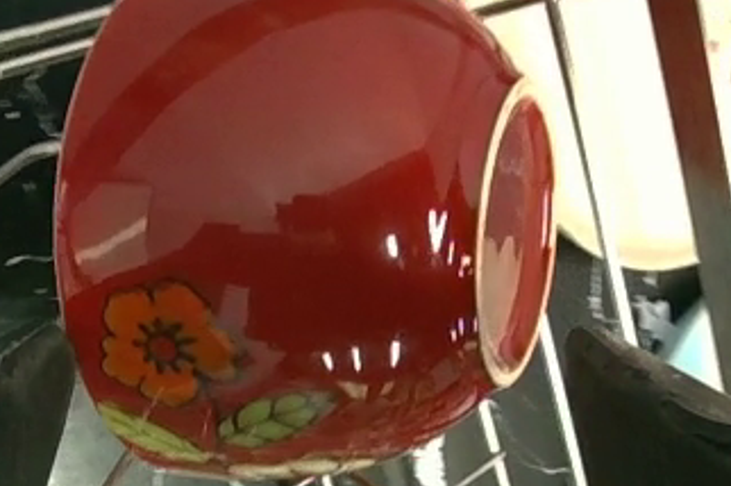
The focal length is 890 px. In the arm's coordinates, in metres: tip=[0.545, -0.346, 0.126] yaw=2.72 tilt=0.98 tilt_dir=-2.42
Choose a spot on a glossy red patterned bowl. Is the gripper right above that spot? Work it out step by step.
Glossy red patterned bowl: at (275, 210)
Spot straight below the gripper: (311, 343)
Gap right in the image ~ -0.017 m
Gap up in the image ~ 0.022 m
Image right, in the arm's axes = (cos(yaw), sin(yaw)) = (cos(2.72), sin(2.72)) = (-0.912, 0.409)
Image up, in the arm's axes = (-sin(yaw), cos(yaw)) = (-0.409, -0.912)
Move = gap right * image right + gap up * image up = -0.017 * (-0.912, 0.409) + 0.022 * (-0.409, -0.912) = (0.007, -0.027) m
Target = tip + move = (0.545, -0.346) + (0.007, -0.027) = (0.552, -0.373) m
Distance to move = sqrt(0.007**2 + (-0.027)**2) = 0.028 m
Lined up (within 0.02 m)? 0.028 >= 0.02, so no
